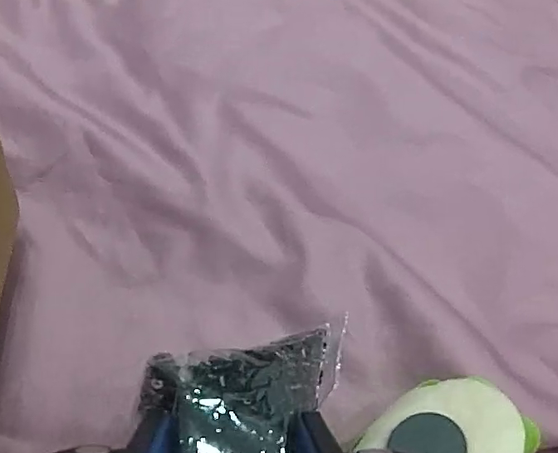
**Question:** Please tell me the depth of the spot at (314, 80) as seen from the camera.
Options: 11.9 inches | 22.6 inches
**Answer:** 11.9 inches

**Question:** depth of the spot at (413, 87)
Options: 40.4 inches | 22.5 inches | 12.5 inches | 72.8 inches
**Answer:** 12.5 inches

**Question:** ok so the spot at (359, 383) and the spot at (166, 56), which one is further away from the camera in this shot
Options: the spot at (359, 383) | the spot at (166, 56)
**Answer:** the spot at (166, 56)

**Question:** Is the spot at (215, 39) nearer to the camera than the spot at (35, 253), or the other way round?
Options: the spot at (215, 39) | the spot at (35, 253)
**Answer:** the spot at (35, 253)

**Question:** If I'm looking through this camera, how far away is the spot at (363, 381)?
Options: 20.2 inches | 8.5 inches | 13.1 inches
**Answer:** 8.5 inches

**Question:** Calculate the distance from the spot at (314, 80) to the spot at (363, 381).
Options: 11.2 inches | 6.1 inches | 3.3 inches
**Answer:** 6.1 inches

